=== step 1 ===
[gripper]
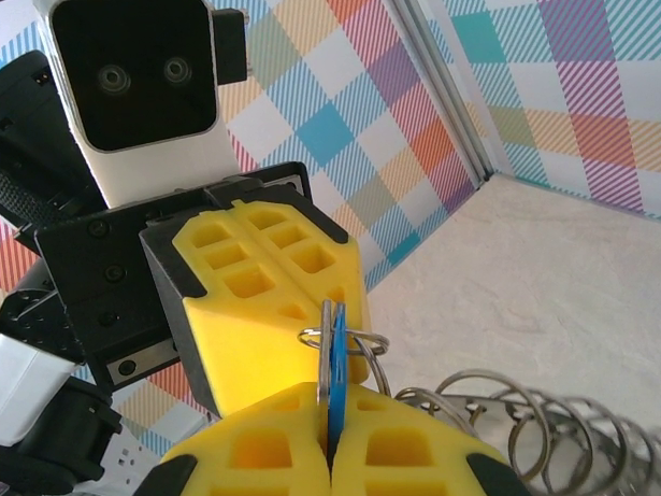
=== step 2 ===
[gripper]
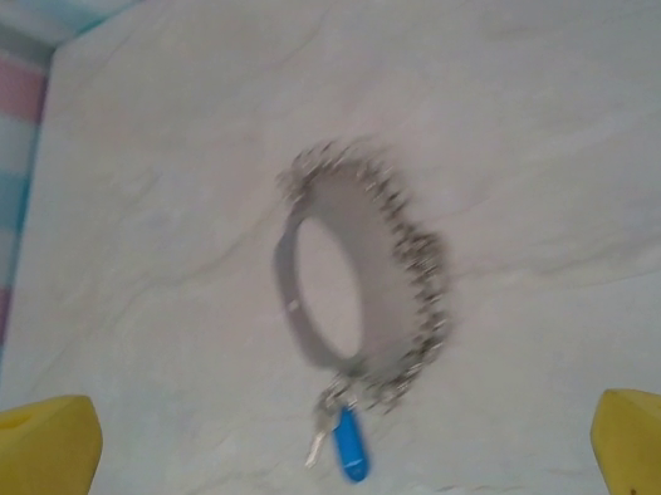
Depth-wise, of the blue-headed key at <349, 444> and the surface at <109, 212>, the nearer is the blue-headed key at <349, 444>.
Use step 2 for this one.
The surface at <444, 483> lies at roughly 29.5 centimeters from the camera.
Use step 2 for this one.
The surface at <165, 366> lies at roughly 46.9 centimeters from the camera.
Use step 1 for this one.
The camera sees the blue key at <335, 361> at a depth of 7.6 centimeters.
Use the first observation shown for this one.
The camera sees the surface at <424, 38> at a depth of 76.4 centimeters.
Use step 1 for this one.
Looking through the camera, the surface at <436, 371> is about 66.5 centimeters away.
